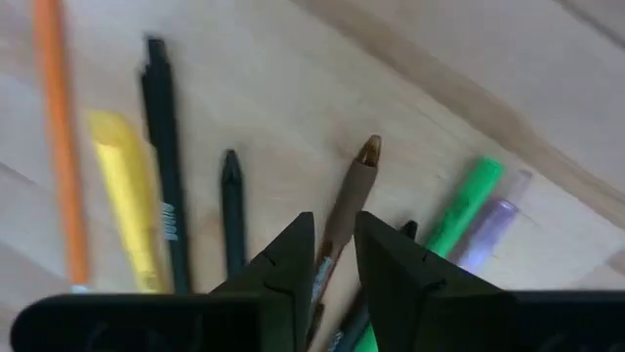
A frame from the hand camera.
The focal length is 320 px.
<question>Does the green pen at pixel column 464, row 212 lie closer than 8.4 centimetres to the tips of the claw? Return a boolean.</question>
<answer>True</answer>
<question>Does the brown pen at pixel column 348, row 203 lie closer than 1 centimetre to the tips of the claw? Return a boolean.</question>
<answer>False</answer>
